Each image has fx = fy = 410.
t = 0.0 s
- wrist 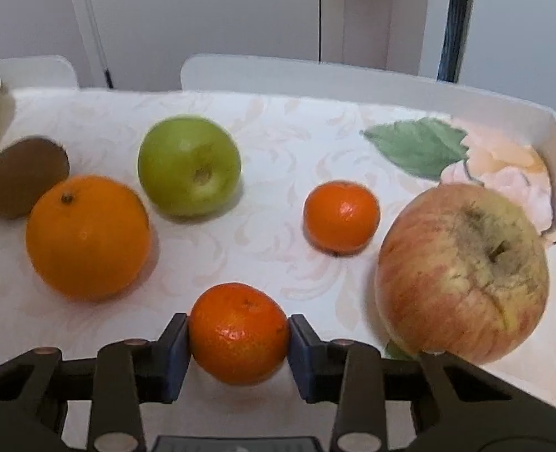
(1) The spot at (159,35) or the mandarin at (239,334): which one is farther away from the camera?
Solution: The spot at (159,35).
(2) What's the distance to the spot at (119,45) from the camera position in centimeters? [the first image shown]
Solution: 123.7cm.
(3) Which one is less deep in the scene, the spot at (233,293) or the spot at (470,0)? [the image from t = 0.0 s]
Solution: The spot at (233,293).
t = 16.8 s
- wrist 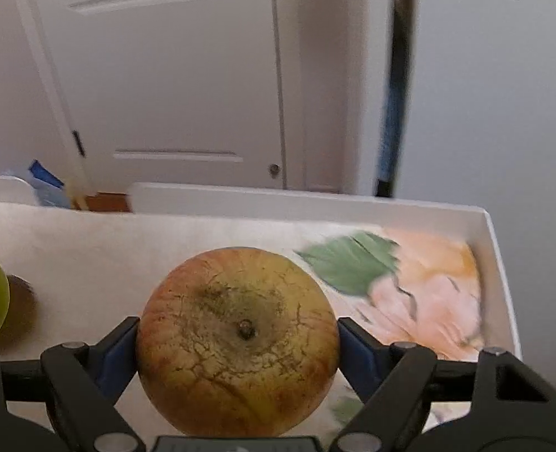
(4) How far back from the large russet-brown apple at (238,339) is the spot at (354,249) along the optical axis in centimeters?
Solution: 17.9cm.
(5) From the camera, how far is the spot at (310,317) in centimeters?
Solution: 11.7cm.
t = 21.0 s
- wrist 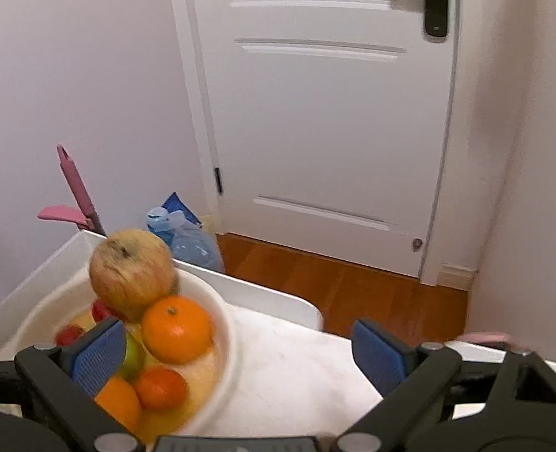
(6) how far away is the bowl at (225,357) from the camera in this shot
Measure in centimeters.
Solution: 30.3cm.
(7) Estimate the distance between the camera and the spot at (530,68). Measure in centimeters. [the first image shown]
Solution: 28.3cm.
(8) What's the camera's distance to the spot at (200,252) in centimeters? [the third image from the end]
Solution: 20.4cm.
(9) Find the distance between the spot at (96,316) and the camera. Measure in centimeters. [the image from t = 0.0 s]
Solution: 17.7cm.
